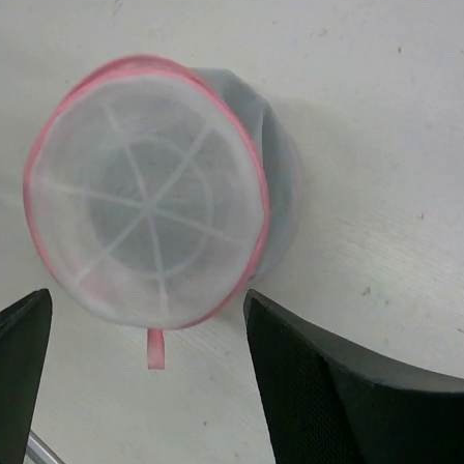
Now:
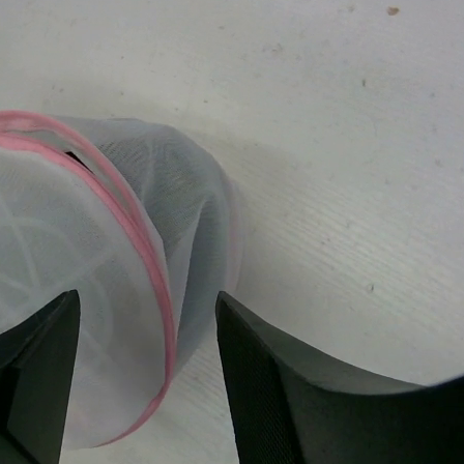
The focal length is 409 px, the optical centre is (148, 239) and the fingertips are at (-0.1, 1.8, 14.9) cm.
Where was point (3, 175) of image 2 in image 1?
[123, 101]
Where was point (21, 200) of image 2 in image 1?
[134, 120]
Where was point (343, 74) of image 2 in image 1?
[381, 45]
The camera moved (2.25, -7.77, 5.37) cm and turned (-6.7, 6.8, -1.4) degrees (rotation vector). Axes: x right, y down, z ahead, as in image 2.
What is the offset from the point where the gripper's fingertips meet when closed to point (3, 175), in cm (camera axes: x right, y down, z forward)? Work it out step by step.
Same point in image 1: (123, 101)
Lens distortion: small
Corrected for the turn = (123, 101) rotated by (6.7, -6.8, 1.4) degrees = (75, 42)
Shift in y = 42 - 175 = -133 px
Pixels from centre = 42 - 239 = -197 px
Depth = (focal length * move down - pixels from centre * move ahead) / shift = (409 * (-7.77) - (-197) * 5.37) / (-133) = (-3177.93 - (-1057.89)) / (-133) = -2120.04 / (-133) = 15.9 cm
Right of the camera = (x - centre x) * depth / focal length = (3 - 148) * 15.9 / 409 = -5.6 cm
Down from the camera = (y - centre y) * depth / focal length = (175 - 239) * 15.9 / 409 = -2.5 cm
Offset = (right, down, depth) - fingertips = (-5.6, -2.5, 15.9) - (-0.1, 1.8, 14.9) = (-5.5, -4.3, 1.0) cm
Between the fingers? no
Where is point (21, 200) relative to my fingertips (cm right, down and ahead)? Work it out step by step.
Same point in image 1: (134, 120)
Lens distortion: small
Corrected for the turn = (134, 120) rotated by (6.7, -6.8, 1.4) degrees = (87, 63)
Shift in y = 63 - 200 = -137 px
Pixels from centre = 63 - 239 = -176 px
Depth = (focal length * move down - pixels from centre * move ahead) / shift = (409 * (-7.77) - (-176) * 5.37) / (-137) = (-3177.93 - (-945.12)) / (-137) = -2232.81 / (-137) = 16.3 cm
Right of the camera = (x - centre x) * depth / focal length = (21 - 148) * 16.3 / 409 = -5.1 cm
Down from the camera = (y - centre y) * depth / focal length = (200 - 239) * 16.3 / 409 = -1.6 cm
Offset = (right, down, depth) - fingertips = (-5.1, -1.6, 16.3) - (-0.1, 1.8, 14.9) = (-5.0, -3.4, 1.4) cm
Between the fingers? no
